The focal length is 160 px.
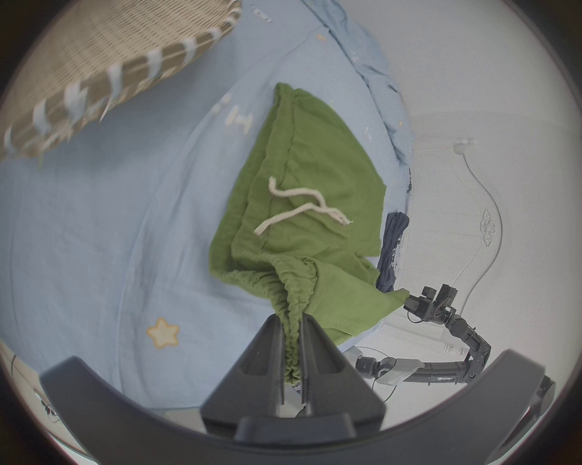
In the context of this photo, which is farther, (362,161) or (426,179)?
(426,179)

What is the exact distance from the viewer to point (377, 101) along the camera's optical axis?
0.44m

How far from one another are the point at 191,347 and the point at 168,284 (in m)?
0.08

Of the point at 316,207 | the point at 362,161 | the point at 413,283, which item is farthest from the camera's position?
the point at 413,283

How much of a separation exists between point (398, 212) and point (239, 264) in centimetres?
79.8

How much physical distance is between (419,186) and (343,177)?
1056mm

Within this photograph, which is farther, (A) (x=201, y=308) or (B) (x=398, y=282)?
(B) (x=398, y=282)

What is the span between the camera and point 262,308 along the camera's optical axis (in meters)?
0.20

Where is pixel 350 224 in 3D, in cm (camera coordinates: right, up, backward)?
(12.4, 1.8, -31.6)

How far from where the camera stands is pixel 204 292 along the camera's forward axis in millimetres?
146

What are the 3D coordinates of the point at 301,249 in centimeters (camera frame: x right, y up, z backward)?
(1.3, -2.2, -20.0)

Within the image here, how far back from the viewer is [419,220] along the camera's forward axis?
0.84 meters

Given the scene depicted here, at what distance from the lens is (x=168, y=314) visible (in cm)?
12.0

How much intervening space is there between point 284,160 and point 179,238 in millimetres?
139

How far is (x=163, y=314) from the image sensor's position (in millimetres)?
117

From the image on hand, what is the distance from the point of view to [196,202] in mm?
134

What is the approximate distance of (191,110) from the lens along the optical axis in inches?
4.36

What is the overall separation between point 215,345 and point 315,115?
0.35 m

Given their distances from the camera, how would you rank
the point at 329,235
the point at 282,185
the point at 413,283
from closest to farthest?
the point at 282,185 < the point at 329,235 < the point at 413,283

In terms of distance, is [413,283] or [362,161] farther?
[413,283]

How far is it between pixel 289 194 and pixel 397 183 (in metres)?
0.79

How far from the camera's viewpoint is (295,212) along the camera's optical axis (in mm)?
189

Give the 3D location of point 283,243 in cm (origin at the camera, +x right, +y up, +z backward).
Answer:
(-0.8, -1.2, -17.5)
